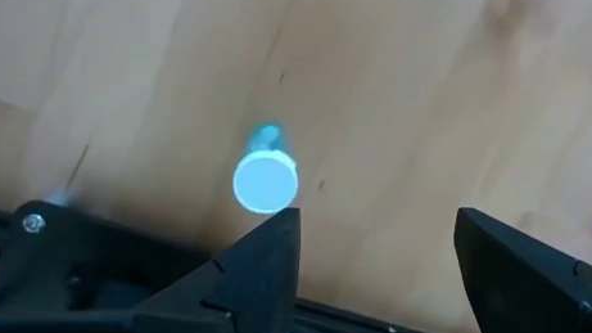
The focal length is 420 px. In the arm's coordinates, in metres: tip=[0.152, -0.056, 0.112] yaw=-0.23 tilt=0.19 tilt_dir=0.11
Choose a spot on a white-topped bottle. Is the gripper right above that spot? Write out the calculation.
White-topped bottle: pixel (267, 181)
Going straight down, the gripper lands at: (317, 124)
Error right in the picture ≈ -0.029 m
Error up in the picture ≈ -0.010 m
Picture right, in the arm's axes = (cos(yaw), sin(yaw)) = (cos(-0.23), sin(-0.23)) = (0.974, -0.228)
Picture up, in the arm's axes = (-sin(yaw), cos(yaw)) = (0.228, 0.974)
Move = error right × picture right + error up × picture up = -0.029 × (0.974, -0.228) + (-0.010) × (0.228, 0.974) = (-0.031, -0.003) m
New position = tip + move = (0.152, -0.056) + (-0.031, -0.003) = (0.121, -0.059) m
Distance to move = √((-0.031)² + (-0.003)²) = 0.031 m
Lined up (within 0.02 m)? 0.031 ≥ 0.02, so no
